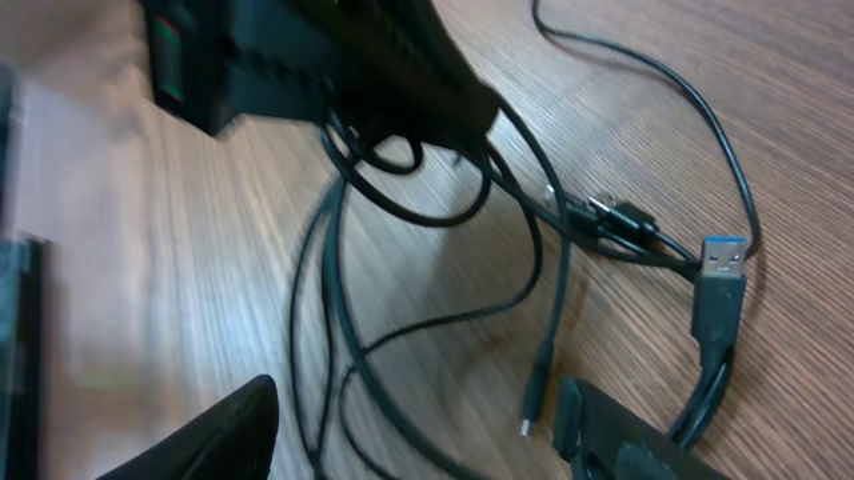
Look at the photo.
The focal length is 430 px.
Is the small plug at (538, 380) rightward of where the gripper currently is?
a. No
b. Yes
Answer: b
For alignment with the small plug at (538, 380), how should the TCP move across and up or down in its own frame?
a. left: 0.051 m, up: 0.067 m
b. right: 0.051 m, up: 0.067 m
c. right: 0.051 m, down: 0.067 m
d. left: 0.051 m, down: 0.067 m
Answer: c
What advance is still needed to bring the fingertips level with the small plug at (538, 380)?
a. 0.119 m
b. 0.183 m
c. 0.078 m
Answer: c
